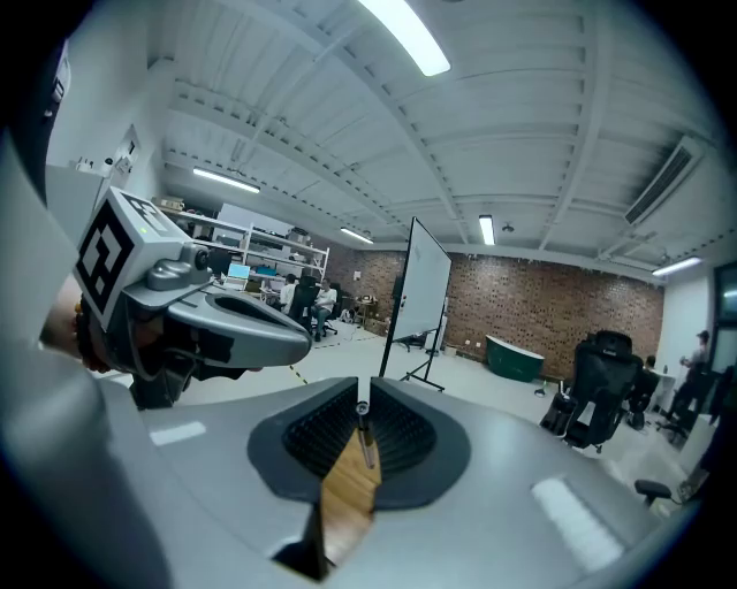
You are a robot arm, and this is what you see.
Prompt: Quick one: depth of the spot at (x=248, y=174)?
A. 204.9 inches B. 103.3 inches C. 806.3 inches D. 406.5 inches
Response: B. 103.3 inches

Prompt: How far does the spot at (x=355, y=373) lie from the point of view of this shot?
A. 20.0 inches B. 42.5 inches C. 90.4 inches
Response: C. 90.4 inches

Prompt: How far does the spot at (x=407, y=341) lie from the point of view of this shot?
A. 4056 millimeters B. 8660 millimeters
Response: A. 4056 millimeters

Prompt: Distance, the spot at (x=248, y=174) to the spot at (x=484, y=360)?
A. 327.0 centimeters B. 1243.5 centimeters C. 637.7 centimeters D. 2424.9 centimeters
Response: C. 637.7 centimeters

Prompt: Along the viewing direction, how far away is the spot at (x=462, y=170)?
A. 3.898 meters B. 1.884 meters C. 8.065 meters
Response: B. 1.884 meters

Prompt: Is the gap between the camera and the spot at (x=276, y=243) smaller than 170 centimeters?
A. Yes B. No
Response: B. No

